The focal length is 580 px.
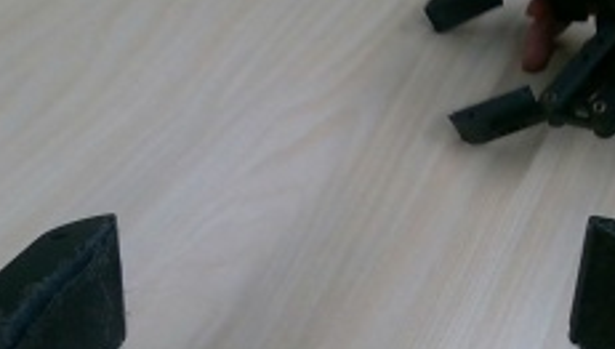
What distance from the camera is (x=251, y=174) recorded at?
0.272 meters

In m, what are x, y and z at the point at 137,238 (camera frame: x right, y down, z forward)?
(-0.073, 0.027, 0.244)

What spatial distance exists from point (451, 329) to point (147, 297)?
129mm

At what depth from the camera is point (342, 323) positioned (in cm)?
23.9

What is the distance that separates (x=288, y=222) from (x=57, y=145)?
4.35 inches

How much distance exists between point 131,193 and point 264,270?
6.8cm

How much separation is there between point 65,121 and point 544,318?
0.778 feet

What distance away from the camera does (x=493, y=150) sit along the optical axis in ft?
1.005

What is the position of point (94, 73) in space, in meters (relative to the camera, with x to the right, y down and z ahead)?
(-0.105, -0.050, 0.288)

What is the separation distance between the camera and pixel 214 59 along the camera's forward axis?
1.010 feet

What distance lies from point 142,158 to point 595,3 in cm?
23.0

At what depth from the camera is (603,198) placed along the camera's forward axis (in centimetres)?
30.2

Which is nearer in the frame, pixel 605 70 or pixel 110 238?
pixel 110 238

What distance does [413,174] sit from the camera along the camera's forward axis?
0.289 m

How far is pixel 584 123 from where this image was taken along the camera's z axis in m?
0.264

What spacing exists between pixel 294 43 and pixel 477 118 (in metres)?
0.109

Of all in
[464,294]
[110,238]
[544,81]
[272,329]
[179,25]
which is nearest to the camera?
[110,238]

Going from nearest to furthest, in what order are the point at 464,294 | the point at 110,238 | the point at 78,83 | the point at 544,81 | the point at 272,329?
the point at 110,238
the point at 272,329
the point at 464,294
the point at 78,83
the point at 544,81

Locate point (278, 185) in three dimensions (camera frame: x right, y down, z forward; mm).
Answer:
(-14, 5, 271)

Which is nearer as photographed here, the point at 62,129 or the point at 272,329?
the point at 272,329

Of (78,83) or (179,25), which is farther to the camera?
(179,25)

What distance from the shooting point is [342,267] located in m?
0.254

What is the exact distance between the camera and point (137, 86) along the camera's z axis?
0.288 metres
